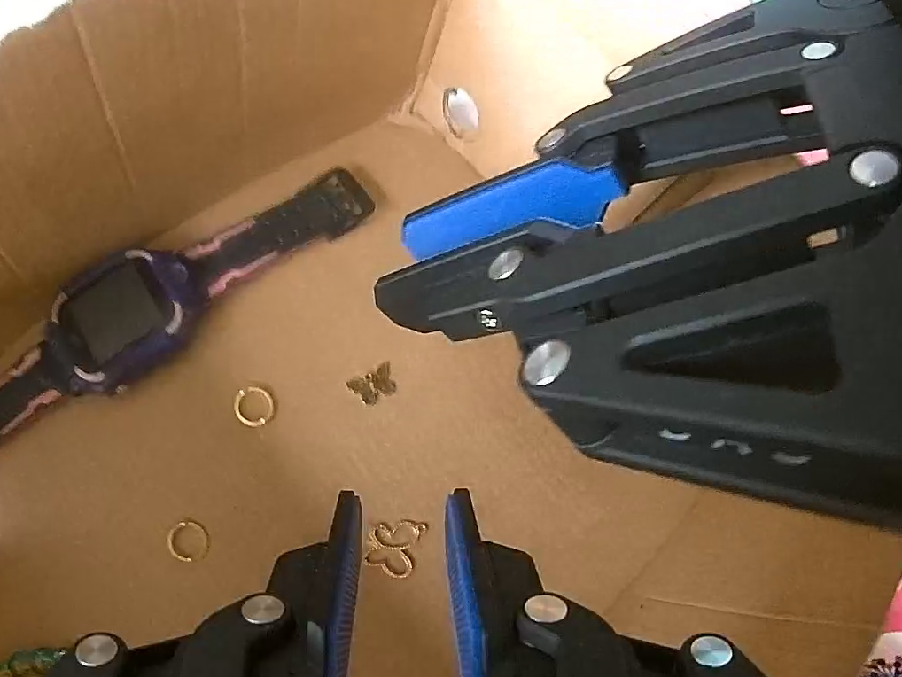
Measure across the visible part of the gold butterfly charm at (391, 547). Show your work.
True size: about 1.7 cm
Endpoints: (384, 570), (402, 519)
Size in the image = sqrt((402 - 384)^2 + (570 - 519)^2) = 54 px
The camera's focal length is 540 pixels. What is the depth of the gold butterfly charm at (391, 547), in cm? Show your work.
Distance from the camera = focal length * true size / size in the image = 540 * 1.7 / 54 = 17.0 cm
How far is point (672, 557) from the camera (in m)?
0.171
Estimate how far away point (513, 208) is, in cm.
11.2
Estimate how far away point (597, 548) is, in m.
0.177
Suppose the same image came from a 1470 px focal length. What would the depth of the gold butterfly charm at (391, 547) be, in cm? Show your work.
Distance from the camera = focal length * true size / size in the image = 1470 * 1.7 / 54 = 46.3 cm
